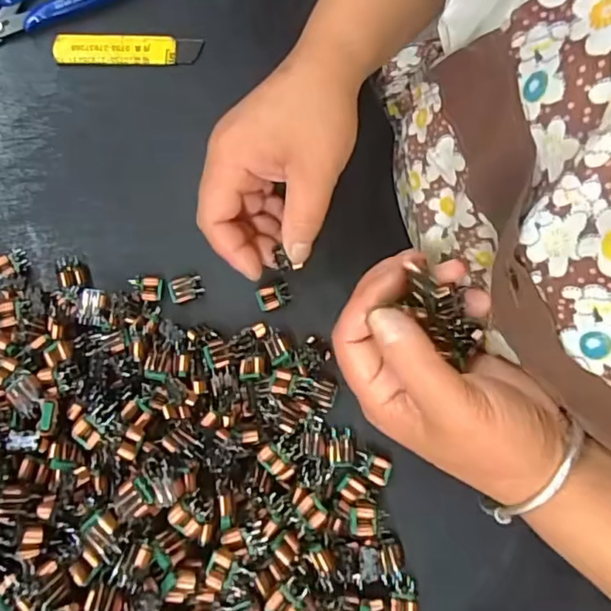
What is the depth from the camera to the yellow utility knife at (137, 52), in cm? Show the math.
Edges: (51, 49), (200, 52)
Real span across the view ≈ 10.0 cm
Span in the image = sqrt((200 - 51)^2 + (52 - 49)^2) = 149 px
Focal length ≈ 550 px
Depth = focal length * real span / span in the image = 550 * 10.0 / 149 = 36.9 cm
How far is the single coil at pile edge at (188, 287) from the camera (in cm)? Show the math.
Edges: (169, 294), (202, 283)
Real span across the view ≈ 2.1 cm
Span in the image = sqrt((202 - 169)^2 + (294 - 283)^2) = 35 px
Depth = focal length * real span / span in the image = 550 * 2.1 / 35 = 33.0 cm
